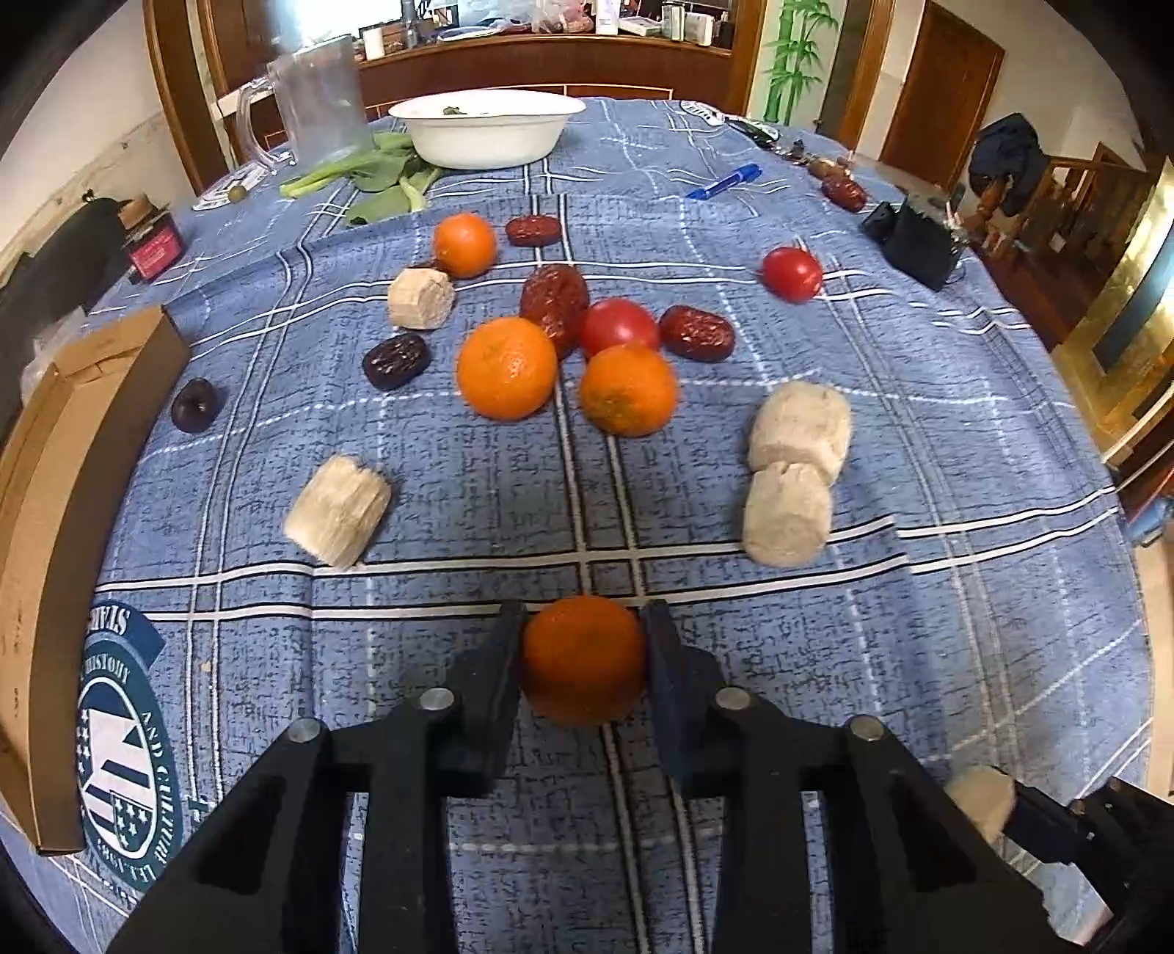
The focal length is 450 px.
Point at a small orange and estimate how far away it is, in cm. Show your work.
Position in the image: (629, 385)
Edges: (579, 390), (676, 390)
Size in pixels = 676 - 579 = 97 px
Physical size ≈ 3.2 cm
Depth = focal length * physical size / size in pixels = 450 * 3.2 / 97 = 14.8 cm
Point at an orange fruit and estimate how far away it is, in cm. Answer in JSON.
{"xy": [585, 643], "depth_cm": 10.0}
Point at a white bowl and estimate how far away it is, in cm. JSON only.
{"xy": [499, 127], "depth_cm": 22.6}
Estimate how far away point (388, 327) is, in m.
0.183
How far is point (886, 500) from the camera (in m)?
0.149
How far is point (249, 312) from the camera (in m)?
0.199
